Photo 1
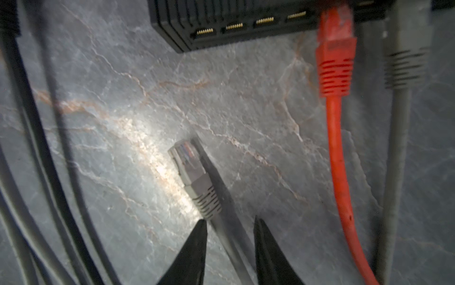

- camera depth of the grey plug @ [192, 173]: 0.090 metres.
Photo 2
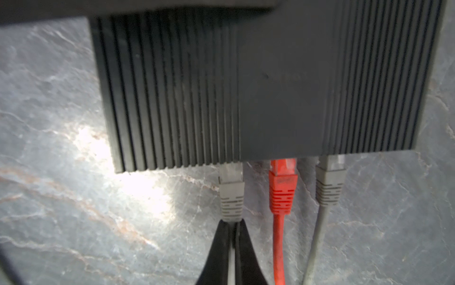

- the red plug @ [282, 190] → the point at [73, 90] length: 0.117 metres.
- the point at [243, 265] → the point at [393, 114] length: 0.086 metres.
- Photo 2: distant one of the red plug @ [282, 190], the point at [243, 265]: The red plug @ [282, 190].
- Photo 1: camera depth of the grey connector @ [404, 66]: 0.069 metres.
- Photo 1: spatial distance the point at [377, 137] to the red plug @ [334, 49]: 0.054 metres.
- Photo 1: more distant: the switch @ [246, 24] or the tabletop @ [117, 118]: The tabletop.
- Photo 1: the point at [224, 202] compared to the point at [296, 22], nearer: The point at [296, 22].
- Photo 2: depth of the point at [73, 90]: 0.080 metres.
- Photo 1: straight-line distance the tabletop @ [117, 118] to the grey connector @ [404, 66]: 0.149 metres.
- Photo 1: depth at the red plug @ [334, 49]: 0.068 metres.
